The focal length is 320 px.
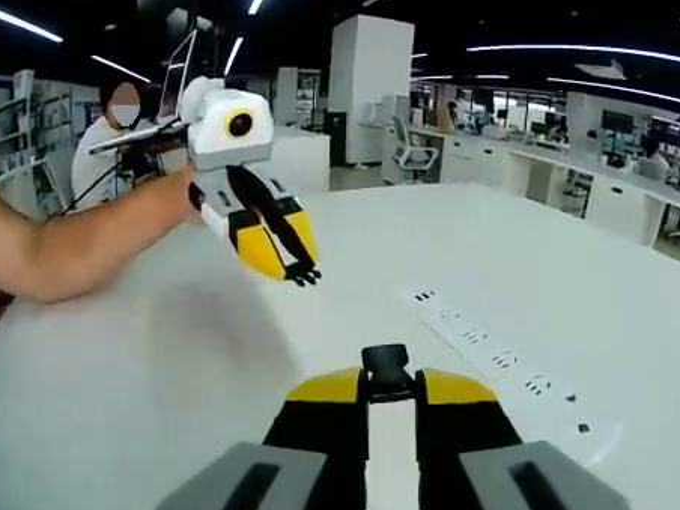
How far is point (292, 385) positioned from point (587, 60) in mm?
5975

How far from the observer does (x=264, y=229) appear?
242mm

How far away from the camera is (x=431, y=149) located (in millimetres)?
3110

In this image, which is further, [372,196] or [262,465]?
[372,196]

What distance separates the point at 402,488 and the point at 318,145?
2.129 m

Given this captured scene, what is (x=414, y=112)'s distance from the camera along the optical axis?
160.81 inches

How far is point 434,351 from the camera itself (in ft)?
0.909

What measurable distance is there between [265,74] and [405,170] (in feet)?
12.304

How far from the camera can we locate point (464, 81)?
4.609 metres

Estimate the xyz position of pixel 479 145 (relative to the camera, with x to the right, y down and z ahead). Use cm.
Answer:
(119.2, -95.9, 245.3)

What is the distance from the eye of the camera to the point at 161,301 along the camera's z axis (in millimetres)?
345

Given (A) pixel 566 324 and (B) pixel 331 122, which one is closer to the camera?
(A) pixel 566 324

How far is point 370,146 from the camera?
15.328ft

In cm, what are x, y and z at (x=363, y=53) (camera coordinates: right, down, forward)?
(24.9, -306.4, 414.1)

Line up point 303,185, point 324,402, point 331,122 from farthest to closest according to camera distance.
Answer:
point 331,122 > point 303,185 > point 324,402

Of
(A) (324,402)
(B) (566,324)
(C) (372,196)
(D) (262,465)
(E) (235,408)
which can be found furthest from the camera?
(C) (372,196)

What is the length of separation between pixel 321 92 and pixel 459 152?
3572 millimetres

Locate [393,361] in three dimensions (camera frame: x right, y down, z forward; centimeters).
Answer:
(2.2, 4.7, 13.3)

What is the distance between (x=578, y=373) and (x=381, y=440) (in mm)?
193

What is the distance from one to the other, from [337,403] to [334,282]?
1.006ft

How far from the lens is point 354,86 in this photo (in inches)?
170.48

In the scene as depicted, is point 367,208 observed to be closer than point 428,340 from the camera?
No

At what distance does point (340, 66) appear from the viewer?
14.871 ft
